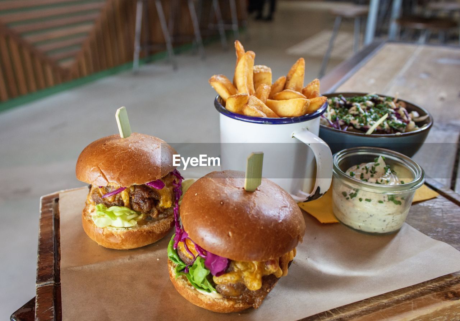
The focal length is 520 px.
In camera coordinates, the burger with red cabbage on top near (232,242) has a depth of 0.378 m.
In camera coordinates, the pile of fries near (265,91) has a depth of 0.487 m.
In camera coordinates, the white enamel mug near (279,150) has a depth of 0.476 m.
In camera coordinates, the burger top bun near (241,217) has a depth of 0.384 m.
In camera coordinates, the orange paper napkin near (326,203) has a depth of 0.527 m.
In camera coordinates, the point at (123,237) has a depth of 0.463 m.
